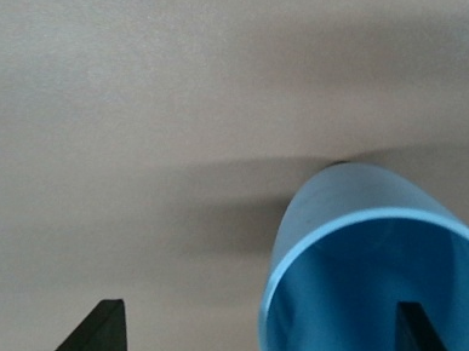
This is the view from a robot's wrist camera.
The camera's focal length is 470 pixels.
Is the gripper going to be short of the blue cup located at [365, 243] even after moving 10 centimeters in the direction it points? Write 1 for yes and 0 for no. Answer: 0
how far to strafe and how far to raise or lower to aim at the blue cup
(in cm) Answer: right: 4.8 centimeters; up: 1.1 centimeters
